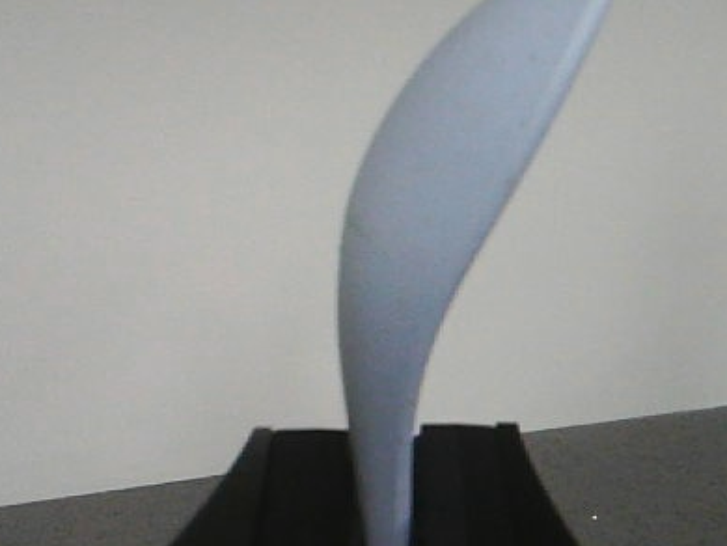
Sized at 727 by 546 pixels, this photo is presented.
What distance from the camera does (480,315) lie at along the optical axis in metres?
0.70

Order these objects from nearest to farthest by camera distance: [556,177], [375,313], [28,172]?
1. [375,313]
2. [28,172]
3. [556,177]

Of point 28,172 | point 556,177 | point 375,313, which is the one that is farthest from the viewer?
point 556,177

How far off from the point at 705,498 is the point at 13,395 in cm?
49.5

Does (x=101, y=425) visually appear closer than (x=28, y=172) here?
No

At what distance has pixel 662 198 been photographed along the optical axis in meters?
0.69

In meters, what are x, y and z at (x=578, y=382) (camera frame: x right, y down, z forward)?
(0.172, 0.088, 0.734)

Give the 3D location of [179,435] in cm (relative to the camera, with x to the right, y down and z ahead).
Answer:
(-13.8, 12.2, 70.0)

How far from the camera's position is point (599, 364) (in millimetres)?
731

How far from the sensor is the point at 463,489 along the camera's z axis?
0.10 m

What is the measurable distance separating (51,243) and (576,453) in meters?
0.42

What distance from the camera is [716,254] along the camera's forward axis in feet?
2.35

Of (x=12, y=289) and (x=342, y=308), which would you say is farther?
(x=12, y=289)

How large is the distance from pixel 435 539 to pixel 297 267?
22.85 inches

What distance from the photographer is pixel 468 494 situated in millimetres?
101

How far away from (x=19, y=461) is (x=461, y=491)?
0.65m

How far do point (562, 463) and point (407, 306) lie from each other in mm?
640

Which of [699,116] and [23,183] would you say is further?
[699,116]

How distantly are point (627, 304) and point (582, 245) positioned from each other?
6.4cm

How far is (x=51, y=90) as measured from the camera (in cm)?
61.2

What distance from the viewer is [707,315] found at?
73.1cm

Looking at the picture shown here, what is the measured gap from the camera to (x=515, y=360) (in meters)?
0.72

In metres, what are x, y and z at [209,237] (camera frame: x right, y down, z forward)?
(-0.109, -0.025, 0.655)
